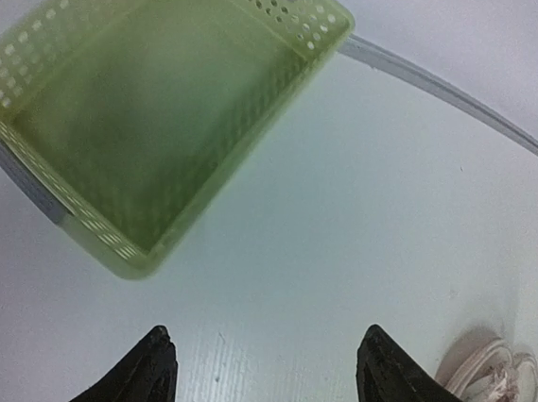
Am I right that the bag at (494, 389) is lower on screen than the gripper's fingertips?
Yes
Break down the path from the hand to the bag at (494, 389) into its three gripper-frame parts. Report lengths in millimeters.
Right: 282 mm, down: 270 mm, forward: 75 mm
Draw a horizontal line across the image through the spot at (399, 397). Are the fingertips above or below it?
Above
